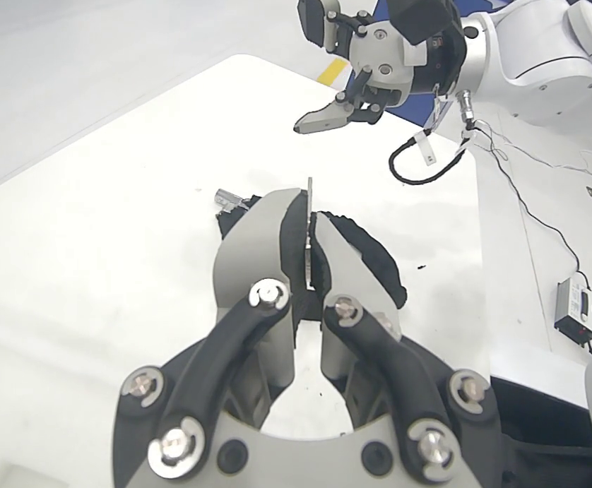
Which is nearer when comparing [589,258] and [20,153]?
[20,153]

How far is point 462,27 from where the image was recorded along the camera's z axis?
0.271 meters

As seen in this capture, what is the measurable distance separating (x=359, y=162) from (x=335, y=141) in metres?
0.067

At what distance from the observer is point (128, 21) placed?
199.8cm

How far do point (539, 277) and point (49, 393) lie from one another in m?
1.824

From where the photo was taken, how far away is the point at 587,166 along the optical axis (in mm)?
2522

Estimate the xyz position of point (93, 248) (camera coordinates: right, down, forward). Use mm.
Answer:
(-215, 5, 362)

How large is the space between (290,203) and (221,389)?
0.228 ft

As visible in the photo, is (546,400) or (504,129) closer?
(546,400)

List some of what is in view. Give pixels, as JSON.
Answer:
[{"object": "key", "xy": [311, 194]}]

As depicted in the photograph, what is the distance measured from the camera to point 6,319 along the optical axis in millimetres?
296

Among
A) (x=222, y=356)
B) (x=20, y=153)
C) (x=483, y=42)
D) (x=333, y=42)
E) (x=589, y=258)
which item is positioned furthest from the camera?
(x=589, y=258)

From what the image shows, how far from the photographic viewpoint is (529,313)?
1.358m

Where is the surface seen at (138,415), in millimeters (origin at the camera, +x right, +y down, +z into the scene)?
(-32, 35, 71)

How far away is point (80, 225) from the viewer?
37.5 cm

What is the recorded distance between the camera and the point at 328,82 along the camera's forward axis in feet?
7.182

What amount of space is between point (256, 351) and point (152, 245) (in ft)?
1.093

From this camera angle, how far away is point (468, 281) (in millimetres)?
467
